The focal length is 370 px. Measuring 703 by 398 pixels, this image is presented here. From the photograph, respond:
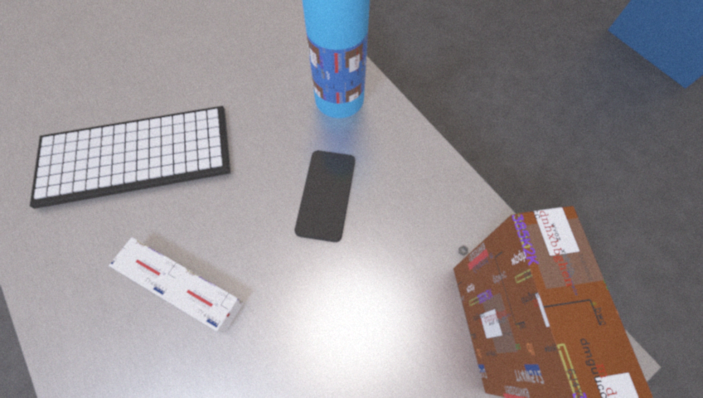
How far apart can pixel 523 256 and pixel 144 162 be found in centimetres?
55.9

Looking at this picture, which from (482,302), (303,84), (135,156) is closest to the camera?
(482,302)

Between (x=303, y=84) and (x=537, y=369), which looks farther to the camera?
(x=303, y=84)

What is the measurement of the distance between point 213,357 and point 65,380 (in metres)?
0.188

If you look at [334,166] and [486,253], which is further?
[334,166]

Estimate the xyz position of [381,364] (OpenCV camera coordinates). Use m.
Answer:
(0.040, 0.218, 0.493)

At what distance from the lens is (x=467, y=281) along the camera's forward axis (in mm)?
493

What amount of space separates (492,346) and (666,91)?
1.705 meters

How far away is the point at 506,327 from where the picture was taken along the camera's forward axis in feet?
1.287

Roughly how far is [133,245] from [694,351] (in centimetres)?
154.0

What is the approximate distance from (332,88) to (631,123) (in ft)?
4.772

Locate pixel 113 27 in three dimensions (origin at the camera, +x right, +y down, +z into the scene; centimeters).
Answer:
(-46.7, -33.6, 73.5)

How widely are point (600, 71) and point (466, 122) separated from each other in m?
0.657

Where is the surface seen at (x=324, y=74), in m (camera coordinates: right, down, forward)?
(-0.040, -0.186, 0.559)

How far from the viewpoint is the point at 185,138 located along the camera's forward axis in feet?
2.022

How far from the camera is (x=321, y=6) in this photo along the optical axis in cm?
45.2

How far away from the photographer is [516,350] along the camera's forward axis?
376 millimetres

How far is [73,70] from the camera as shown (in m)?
0.691

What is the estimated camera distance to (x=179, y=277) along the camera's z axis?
0.504 metres

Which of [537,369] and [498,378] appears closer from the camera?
[537,369]

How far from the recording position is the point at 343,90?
0.588 metres

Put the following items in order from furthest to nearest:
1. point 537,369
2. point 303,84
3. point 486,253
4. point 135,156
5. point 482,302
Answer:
point 303,84 → point 135,156 → point 482,302 → point 486,253 → point 537,369

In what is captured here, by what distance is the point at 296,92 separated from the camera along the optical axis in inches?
26.53
